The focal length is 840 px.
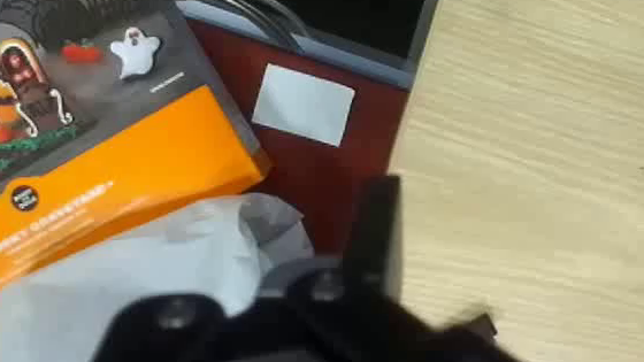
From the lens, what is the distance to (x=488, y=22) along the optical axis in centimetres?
46.5

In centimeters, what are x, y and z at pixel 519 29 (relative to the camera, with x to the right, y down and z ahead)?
(11.1, -8.6, 46.3)

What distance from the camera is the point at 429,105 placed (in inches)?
18.78

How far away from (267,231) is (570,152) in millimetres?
261

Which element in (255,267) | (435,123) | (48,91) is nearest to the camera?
(435,123)

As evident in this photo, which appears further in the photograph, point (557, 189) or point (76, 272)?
point (76, 272)

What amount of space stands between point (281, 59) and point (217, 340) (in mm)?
578

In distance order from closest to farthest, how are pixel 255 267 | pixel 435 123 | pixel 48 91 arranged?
1. pixel 435 123
2. pixel 255 267
3. pixel 48 91

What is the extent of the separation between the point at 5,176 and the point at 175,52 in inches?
5.81

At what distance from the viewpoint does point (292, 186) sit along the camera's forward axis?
691 millimetres

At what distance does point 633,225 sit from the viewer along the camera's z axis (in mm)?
482

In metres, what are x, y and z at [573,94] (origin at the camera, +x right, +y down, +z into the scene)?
(0.143, -0.049, 0.467)

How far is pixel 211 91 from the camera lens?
0.635 meters

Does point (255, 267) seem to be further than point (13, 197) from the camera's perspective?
No

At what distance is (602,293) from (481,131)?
0.124m

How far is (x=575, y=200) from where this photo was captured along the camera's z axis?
0.481 m

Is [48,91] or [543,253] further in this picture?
[48,91]

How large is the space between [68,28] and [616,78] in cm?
38.7

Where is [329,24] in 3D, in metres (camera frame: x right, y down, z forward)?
(0.011, -0.231, 1.252)

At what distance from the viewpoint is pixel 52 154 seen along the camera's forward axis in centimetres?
64.8

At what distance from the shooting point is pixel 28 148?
64.9 cm

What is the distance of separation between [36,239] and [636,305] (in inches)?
16.64

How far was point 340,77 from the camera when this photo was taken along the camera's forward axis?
674mm
